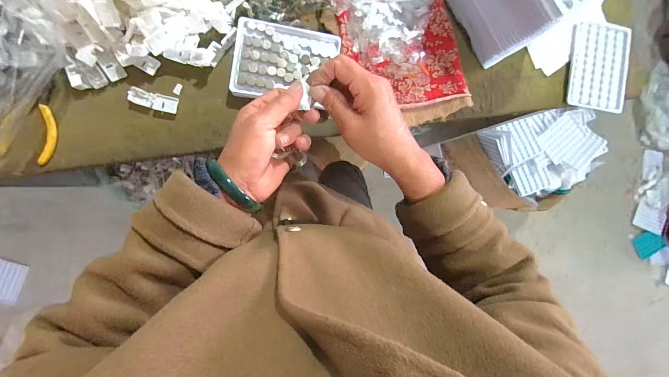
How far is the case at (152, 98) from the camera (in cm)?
38.1
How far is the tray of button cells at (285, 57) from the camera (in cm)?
39.4
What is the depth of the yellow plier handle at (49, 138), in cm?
36.4
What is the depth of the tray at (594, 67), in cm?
46.4
